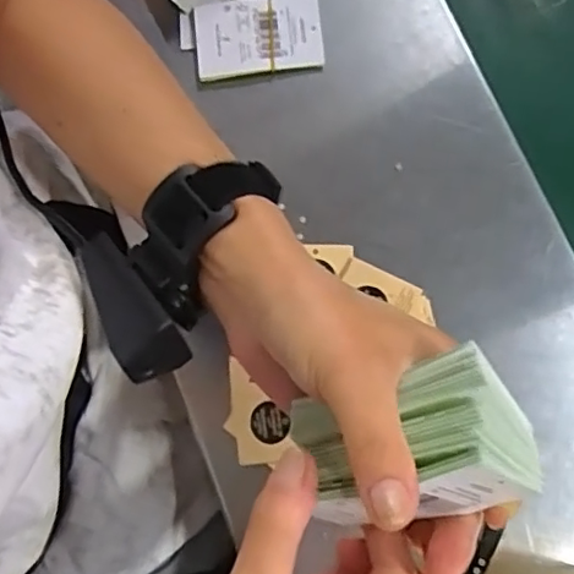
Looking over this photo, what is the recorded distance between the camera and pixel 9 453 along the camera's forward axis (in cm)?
25.4

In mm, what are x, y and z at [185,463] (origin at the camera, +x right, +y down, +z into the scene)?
(-63, 109, 434)

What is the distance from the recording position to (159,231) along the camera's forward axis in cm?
29.3

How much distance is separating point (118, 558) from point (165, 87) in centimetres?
27.7

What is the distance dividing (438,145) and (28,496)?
0.293m

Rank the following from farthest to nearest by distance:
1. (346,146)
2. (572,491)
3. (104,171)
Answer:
(346,146)
(572,491)
(104,171)

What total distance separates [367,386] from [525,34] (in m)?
0.322

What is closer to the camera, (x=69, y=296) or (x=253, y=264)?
(x=253, y=264)

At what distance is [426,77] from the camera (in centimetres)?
41.9

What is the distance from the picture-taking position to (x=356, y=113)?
420 mm

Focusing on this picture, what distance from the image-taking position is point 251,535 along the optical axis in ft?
0.798

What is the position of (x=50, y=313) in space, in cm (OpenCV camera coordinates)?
(-10.6, 1.2, 31.2)

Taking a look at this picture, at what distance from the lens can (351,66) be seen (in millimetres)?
423

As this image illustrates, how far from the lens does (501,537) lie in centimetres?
37.8

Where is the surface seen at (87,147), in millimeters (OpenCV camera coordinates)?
(-93, -65, 320)

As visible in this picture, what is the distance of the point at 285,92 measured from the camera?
42.5 cm

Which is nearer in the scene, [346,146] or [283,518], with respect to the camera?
[283,518]

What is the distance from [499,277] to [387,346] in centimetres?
16.7

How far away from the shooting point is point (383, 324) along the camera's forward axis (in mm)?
261

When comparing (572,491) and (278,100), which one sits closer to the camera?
(572,491)

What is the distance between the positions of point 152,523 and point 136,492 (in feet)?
0.096

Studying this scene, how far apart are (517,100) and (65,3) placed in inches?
11.69

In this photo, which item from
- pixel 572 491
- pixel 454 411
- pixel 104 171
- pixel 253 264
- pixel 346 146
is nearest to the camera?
pixel 454 411
